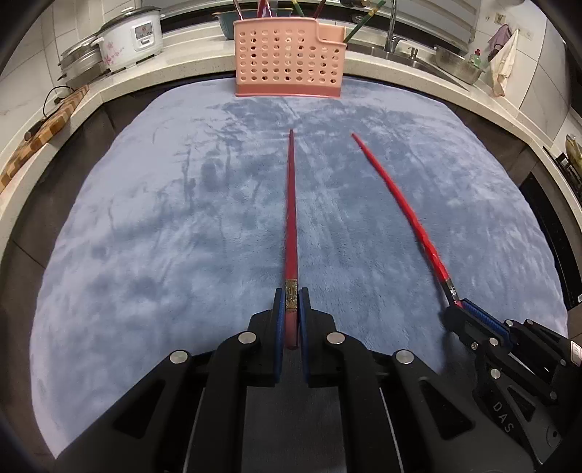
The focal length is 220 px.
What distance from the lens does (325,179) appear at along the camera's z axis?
0.204 meters

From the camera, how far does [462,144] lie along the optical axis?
0.272m

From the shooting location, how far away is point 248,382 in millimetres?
62

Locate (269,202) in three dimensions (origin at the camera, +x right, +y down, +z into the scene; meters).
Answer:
(-0.019, -0.029, 0.187)

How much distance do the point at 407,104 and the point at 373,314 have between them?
398 millimetres

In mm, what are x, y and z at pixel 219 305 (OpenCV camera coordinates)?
(-47, 45, 136)

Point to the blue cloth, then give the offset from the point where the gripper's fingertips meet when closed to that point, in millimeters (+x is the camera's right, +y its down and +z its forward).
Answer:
(145, 237), offset (-125, -34, 32)

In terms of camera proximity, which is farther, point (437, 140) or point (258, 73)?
point (258, 73)

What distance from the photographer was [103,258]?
147 millimetres

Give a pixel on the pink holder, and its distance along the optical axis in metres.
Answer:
(288, 58), 0.274 metres

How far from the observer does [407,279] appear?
0.151 m

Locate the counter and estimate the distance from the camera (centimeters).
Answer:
[382, 61], 40.4 centimeters

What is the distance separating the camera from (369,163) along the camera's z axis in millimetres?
221

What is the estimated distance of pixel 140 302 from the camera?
0.131 meters

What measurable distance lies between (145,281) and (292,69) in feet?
1.167

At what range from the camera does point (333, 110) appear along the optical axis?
11.37 inches

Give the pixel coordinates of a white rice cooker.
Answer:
(131, 35)

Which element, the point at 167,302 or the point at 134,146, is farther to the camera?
the point at 134,146

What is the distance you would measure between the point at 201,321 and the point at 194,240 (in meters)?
0.064

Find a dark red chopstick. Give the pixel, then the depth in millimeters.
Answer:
[291, 203], 181 millimeters

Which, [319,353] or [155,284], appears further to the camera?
[155,284]

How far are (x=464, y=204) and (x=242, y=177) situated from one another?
0.241 metres
